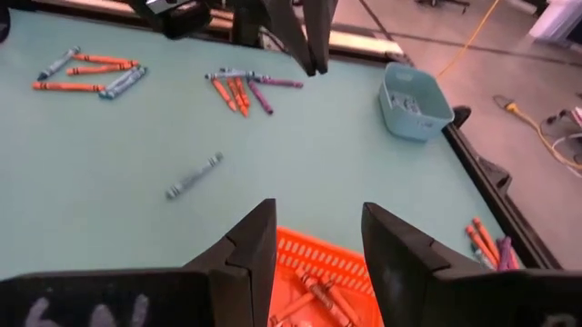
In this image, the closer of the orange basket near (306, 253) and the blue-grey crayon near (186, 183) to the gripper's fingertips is the orange basket.
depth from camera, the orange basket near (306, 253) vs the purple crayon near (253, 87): closer
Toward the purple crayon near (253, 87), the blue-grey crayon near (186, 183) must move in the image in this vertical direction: up.
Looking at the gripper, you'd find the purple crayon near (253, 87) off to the left in this shot.
